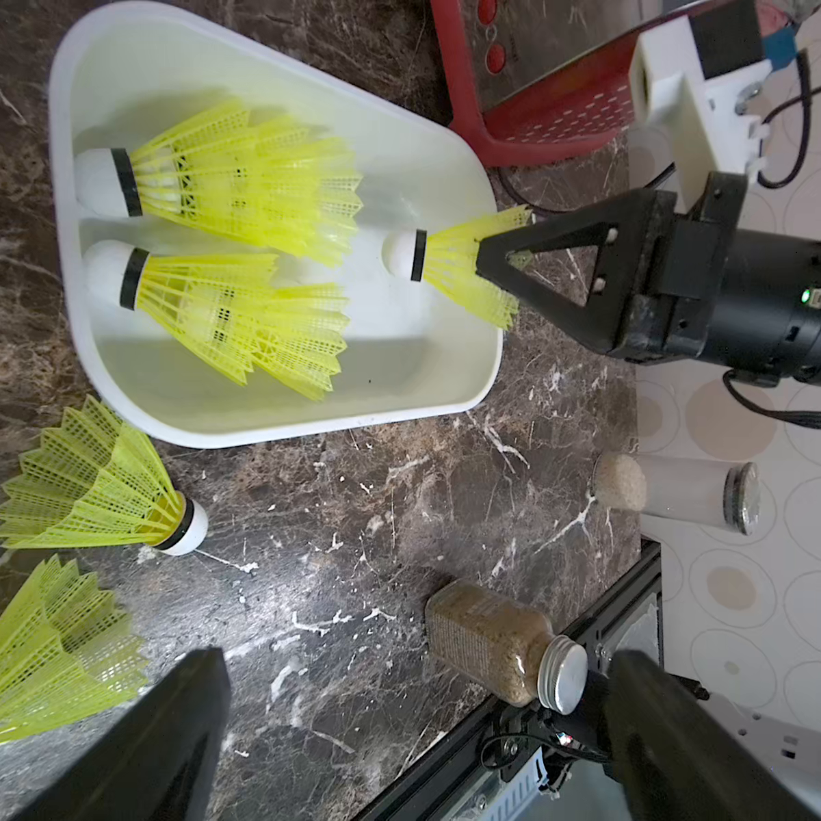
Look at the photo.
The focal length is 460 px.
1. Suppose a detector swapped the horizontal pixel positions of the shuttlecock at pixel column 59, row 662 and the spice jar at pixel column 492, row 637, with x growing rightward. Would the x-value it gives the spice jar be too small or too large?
Too small
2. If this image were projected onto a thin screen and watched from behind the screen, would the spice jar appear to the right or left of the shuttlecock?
Left
